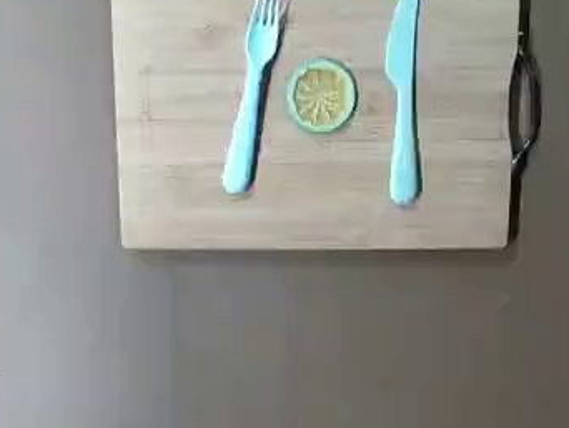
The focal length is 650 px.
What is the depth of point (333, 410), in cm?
59.0
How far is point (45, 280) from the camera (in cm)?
58.4
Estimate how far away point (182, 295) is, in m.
0.579
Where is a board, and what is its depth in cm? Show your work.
Position in the image: (321, 214)
Edge pixels: (115, 99), (539, 99)
Span in pixels = 539 - 115 = 424 px
Physical span ≈ 35.6 cm
Distance from the camera = focal length * physical span / span in pixels = 650 * 35.6 / 424 = 54.6 cm
